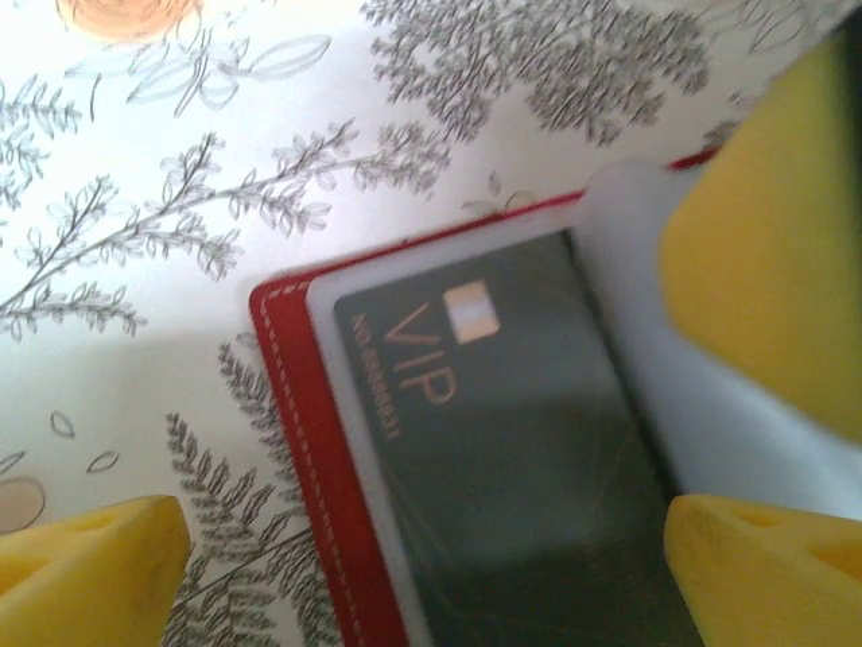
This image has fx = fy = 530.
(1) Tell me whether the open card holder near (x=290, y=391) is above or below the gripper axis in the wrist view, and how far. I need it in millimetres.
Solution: 14 up
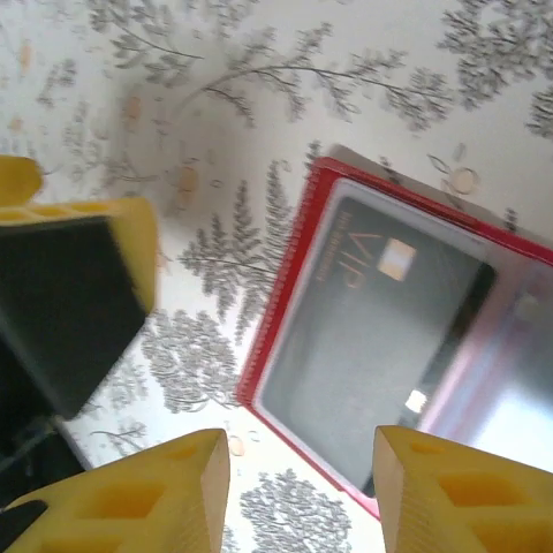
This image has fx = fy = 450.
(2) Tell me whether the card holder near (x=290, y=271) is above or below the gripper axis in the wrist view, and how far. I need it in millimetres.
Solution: 4 up
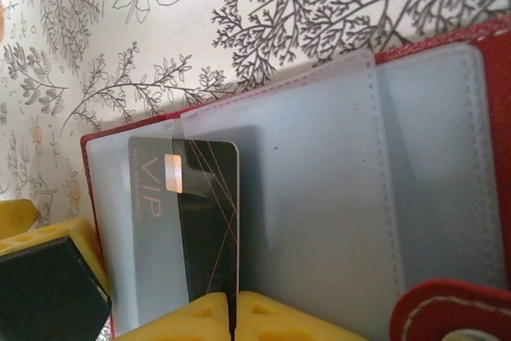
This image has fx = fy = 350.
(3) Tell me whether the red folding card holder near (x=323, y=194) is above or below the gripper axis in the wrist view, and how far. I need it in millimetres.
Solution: 34 up
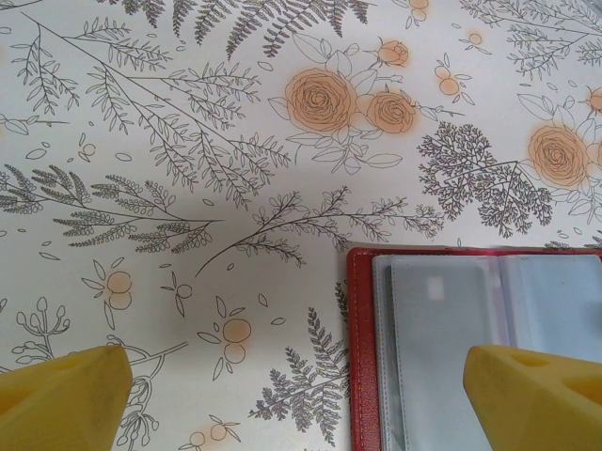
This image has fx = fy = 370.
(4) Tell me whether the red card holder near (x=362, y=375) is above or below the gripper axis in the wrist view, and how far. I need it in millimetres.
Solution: 66 down
